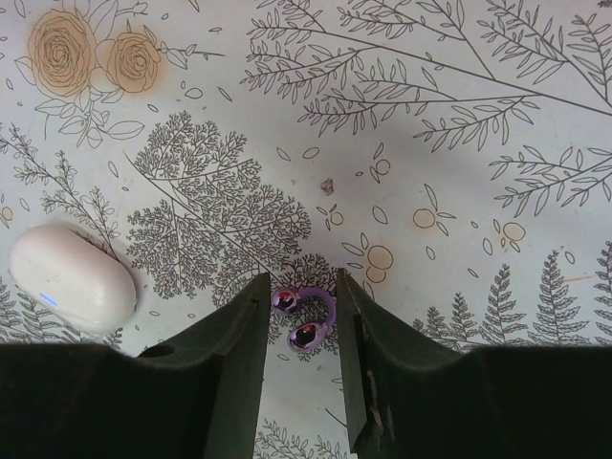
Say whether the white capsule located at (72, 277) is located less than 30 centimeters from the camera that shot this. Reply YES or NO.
YES
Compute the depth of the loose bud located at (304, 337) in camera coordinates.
16.8 centimeters
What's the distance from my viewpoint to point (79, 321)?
17.6 centimeters
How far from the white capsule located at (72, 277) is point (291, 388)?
11.5 centimeters
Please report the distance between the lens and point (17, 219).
20.5 centimeters
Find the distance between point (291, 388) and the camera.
18.1 centimeters
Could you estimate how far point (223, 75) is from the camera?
16.2 centimeters
